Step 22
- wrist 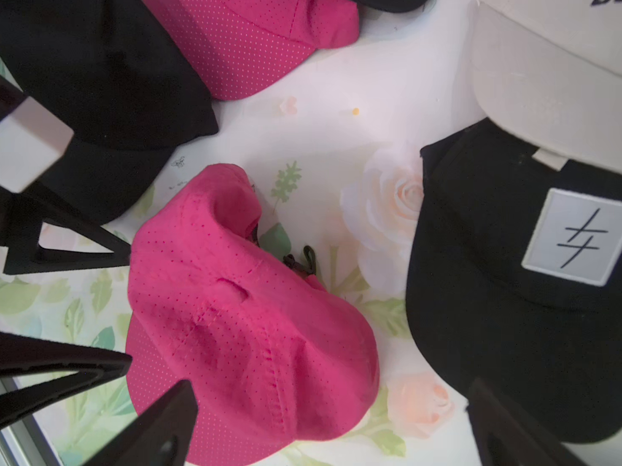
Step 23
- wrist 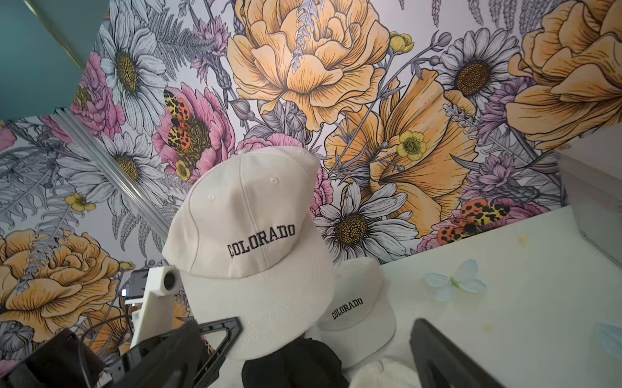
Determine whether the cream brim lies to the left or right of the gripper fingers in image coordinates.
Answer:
left
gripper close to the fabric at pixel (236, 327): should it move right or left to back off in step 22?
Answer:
right
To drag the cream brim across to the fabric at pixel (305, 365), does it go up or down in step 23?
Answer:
down
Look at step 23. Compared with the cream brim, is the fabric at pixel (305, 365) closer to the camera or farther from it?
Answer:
farther
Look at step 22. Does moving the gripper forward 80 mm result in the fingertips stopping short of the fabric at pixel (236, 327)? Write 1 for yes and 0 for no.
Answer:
0
